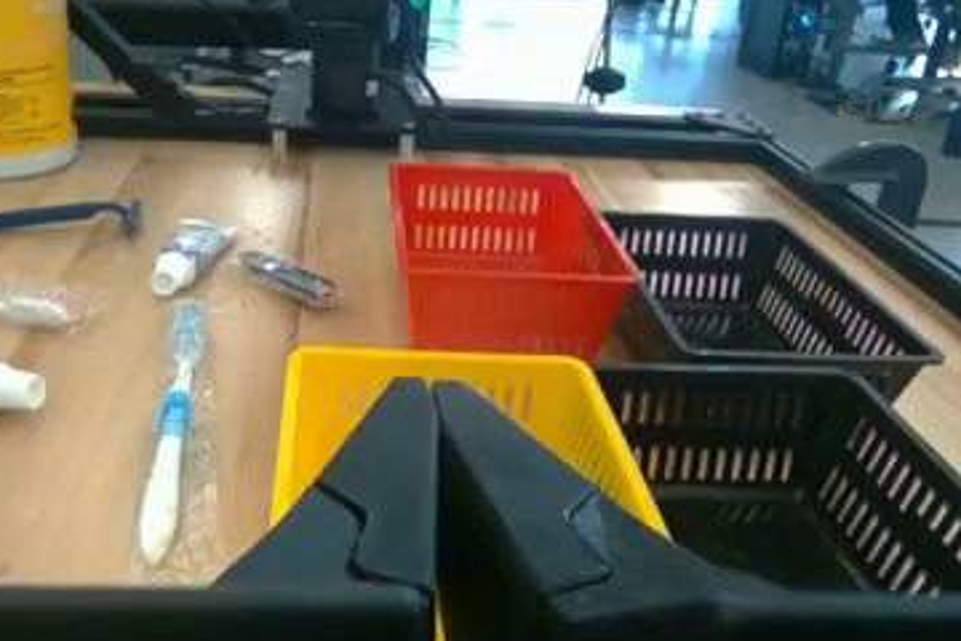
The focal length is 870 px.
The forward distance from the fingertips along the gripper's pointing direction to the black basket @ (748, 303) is 0.36 m.
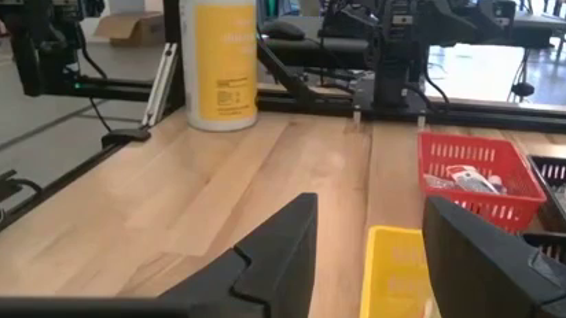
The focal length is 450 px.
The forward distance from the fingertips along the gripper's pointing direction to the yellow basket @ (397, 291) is 0.18 m.
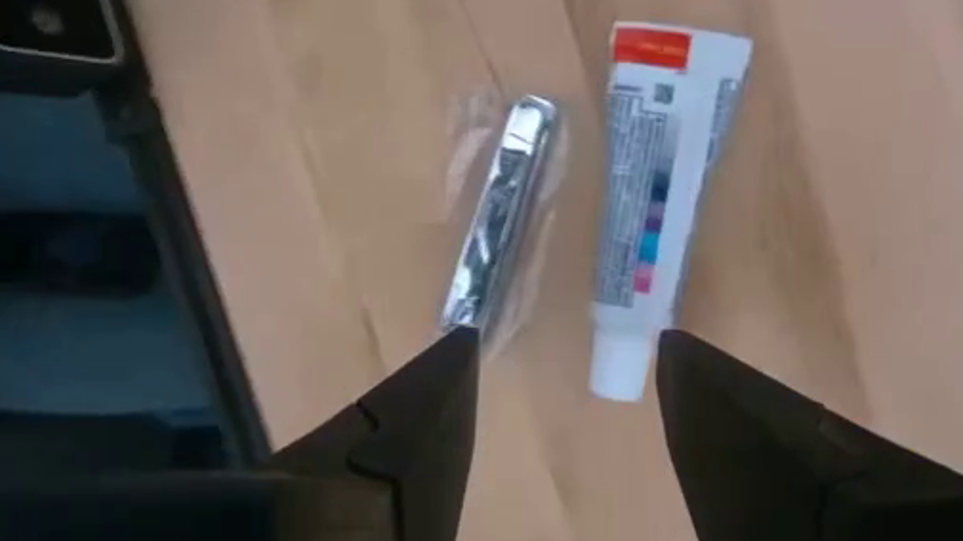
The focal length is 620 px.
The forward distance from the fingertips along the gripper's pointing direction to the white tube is 0.07 m.
